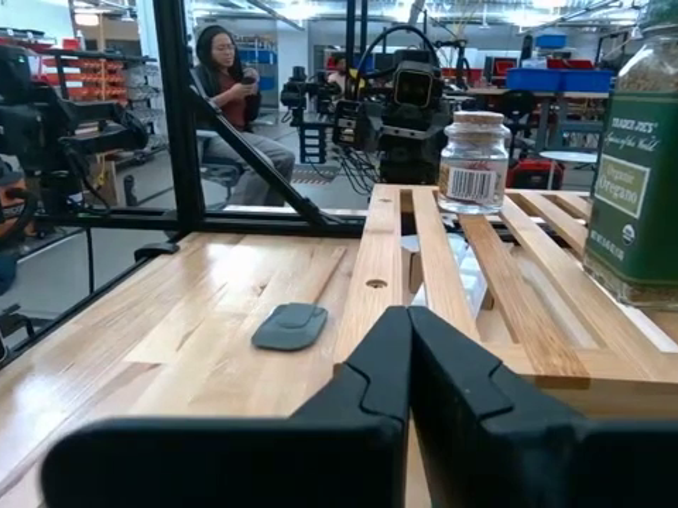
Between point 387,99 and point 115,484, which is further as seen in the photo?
point 387,99

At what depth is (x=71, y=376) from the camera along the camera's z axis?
41.1 centimetres

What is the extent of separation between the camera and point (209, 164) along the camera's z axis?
11.171 feet

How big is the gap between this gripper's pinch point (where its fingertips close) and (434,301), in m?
0.064

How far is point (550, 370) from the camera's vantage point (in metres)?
0.128

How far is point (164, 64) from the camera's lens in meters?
0.711

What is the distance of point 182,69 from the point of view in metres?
0.713

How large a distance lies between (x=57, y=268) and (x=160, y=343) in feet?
9.593

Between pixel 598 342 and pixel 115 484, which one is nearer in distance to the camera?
pixel 115 484

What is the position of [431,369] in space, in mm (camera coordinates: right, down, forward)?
(16, 20, 80)

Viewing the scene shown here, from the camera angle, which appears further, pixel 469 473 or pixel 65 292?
pixel 65 292

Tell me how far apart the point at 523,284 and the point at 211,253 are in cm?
58.1

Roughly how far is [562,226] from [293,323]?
0.298 m

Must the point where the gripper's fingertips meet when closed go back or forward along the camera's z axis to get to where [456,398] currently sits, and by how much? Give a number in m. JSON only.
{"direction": "back", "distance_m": 0.042}

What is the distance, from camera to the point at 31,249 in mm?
3165

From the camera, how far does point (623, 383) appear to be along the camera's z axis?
0.128 meters

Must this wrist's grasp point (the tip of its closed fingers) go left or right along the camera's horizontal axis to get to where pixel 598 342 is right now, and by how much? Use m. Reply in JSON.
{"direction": "right", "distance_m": 0.070}

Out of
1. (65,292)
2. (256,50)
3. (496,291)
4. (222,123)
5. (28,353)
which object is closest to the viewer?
(496,291)

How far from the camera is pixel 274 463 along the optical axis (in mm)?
35

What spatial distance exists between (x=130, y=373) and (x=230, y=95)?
9.817 feet

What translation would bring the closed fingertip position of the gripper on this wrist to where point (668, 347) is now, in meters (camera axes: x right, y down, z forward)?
(0.095, 0.014, 0.039)

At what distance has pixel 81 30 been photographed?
4668 millimetres

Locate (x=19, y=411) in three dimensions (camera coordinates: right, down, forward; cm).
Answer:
(-25.0, 12.3, 36.9)

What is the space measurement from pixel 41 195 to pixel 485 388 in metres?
0.944

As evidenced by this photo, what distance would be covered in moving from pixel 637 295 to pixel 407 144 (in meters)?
0.426

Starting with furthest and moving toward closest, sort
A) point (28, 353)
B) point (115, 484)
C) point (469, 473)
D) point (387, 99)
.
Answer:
point (387, 99), point (28, 353), point (469, 473), point (115, 484)

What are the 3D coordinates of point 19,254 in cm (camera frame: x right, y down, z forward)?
(-205.0, 0.4, 302.2)
